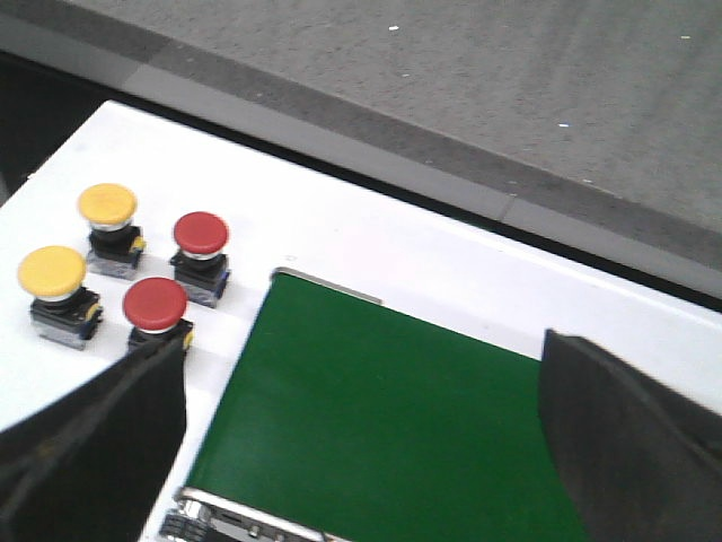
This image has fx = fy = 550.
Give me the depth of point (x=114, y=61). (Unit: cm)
53.5

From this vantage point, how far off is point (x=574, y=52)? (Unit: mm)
648

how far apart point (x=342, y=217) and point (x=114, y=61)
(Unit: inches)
10.4

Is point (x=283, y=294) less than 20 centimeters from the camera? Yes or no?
No

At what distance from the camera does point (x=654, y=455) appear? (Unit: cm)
7.7

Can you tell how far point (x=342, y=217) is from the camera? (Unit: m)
0.530

